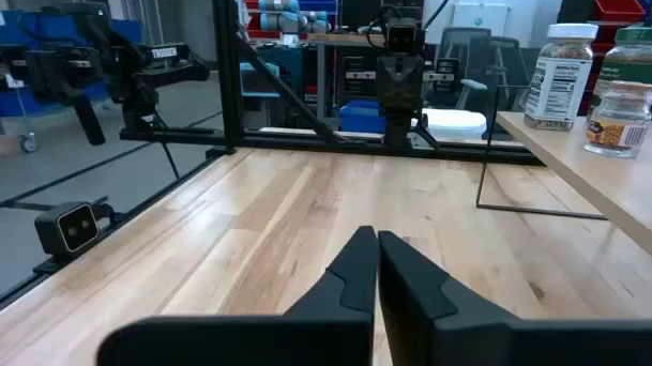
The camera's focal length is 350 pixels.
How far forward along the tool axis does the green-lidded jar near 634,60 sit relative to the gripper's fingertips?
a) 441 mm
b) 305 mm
b)

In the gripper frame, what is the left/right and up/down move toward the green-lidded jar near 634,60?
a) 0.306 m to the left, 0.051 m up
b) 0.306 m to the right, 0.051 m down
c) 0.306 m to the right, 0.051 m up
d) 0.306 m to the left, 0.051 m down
c)

